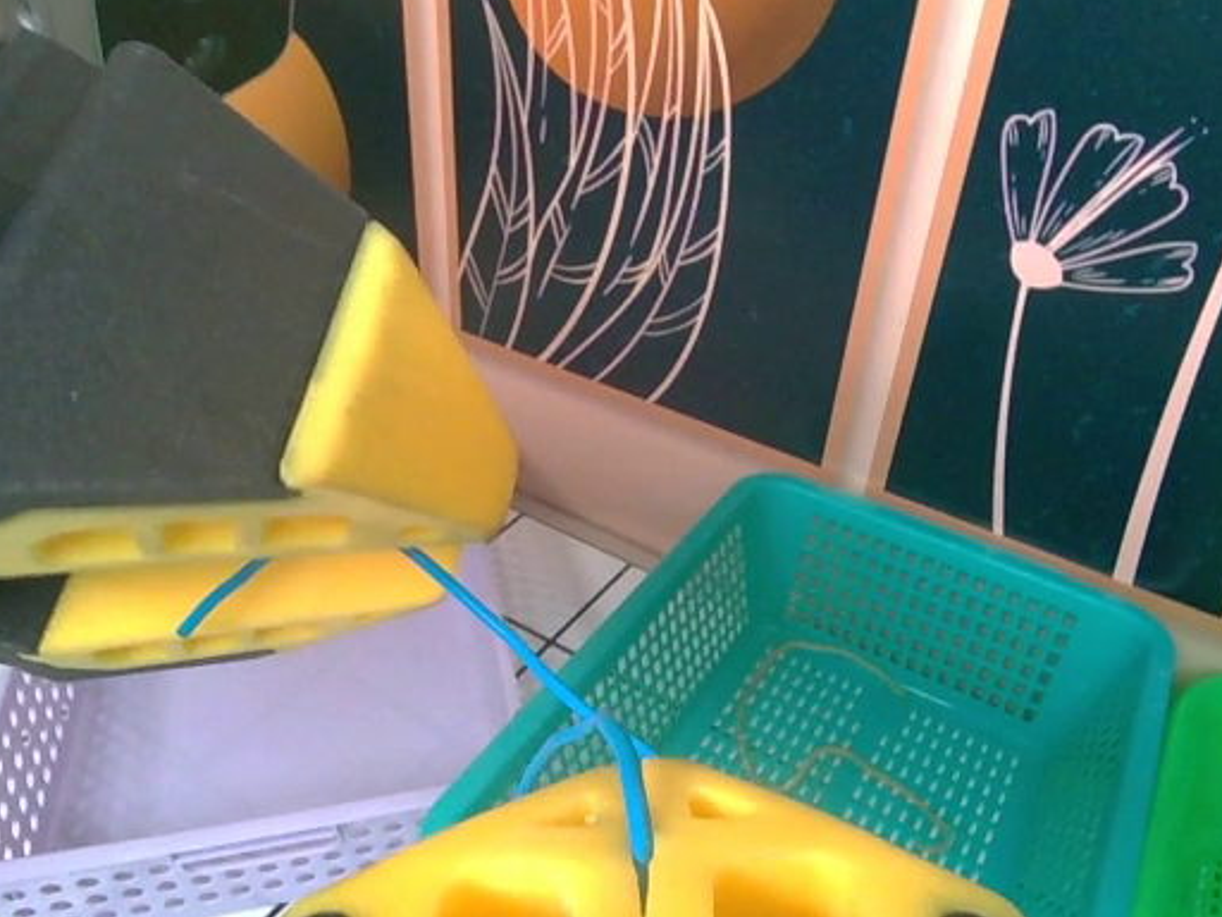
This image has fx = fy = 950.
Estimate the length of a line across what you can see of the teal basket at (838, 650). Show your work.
True size ~ 26.4 cm
Edges: (677, 547), (1143, 829)
Size in pixels = sqrt((1143 - 677)**2 + (829 - 547)**2) = 545 px
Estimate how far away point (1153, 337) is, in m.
0.468
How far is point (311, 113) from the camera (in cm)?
72.8
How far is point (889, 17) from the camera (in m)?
0.469
